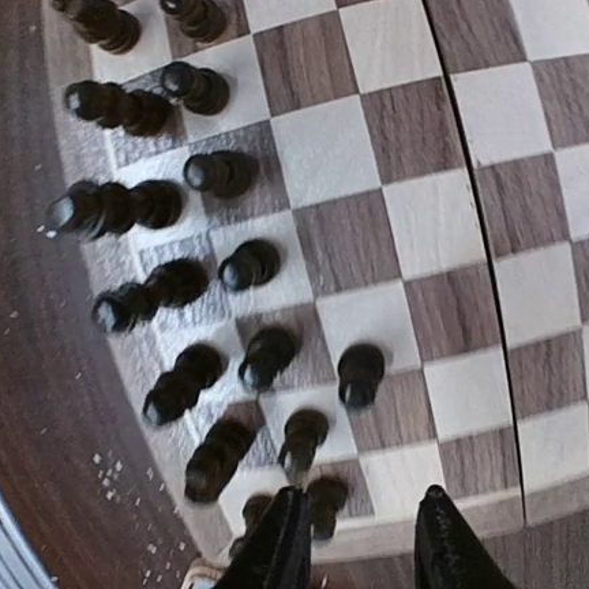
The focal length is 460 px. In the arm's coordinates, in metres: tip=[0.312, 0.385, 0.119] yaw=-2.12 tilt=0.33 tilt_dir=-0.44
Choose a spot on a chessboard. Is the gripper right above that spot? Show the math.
Chessboard: at (419, 214)
Going straight down, the gripper lands at: (368, 400)
Offset right in the picture ≈ 0.017 m
Offset up in the picture ≈ 0.063 m
Picture right, in the arm's axes = (cos(yaw), sin(yaw)) = (cos(-2.12), sin(-2.12)) = (-0.522, -0.853)
Picture up, in the arm's axes = (-sin(yaw), cos(yaw)) = (0.853, -0.522)
Move = offset right · picture right + offset up · picture up = 0.017 · (-0.522, -0.853) + 0.063 · (0.853, -0.522) = (0.045, -0.047) m
Target = tip + move = (0.312, 0.385) + (0.045, -0.047) = (0.357, 0.338) m
Distance to move = √(0.045² + (-0.047)²) = 0.065 m
Lined up (within 0.02 m)? 0.065 ≥ 0.02, so no
